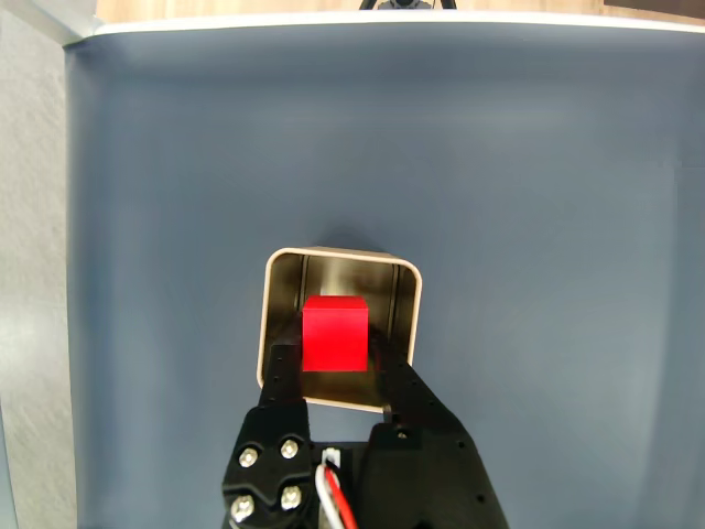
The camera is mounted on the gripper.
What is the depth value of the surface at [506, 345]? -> About 188 millimetres from the camera.
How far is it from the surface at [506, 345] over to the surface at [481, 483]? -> Approximately 140 millimetres.
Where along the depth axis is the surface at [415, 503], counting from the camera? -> I'd say 67 millimetres.
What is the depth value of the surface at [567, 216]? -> Looks like 179 millimetres.
